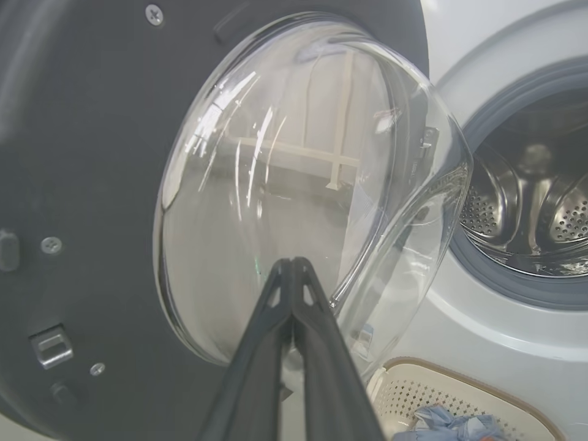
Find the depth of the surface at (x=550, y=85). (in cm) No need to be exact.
33 cm.
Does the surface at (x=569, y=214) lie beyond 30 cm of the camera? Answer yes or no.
Yes.
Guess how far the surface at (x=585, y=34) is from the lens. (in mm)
296 mm.
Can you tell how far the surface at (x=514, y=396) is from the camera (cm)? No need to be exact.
48 cm.
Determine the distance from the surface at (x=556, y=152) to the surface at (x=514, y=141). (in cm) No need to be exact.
7 cm.
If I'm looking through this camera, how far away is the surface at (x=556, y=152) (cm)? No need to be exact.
52 cm.
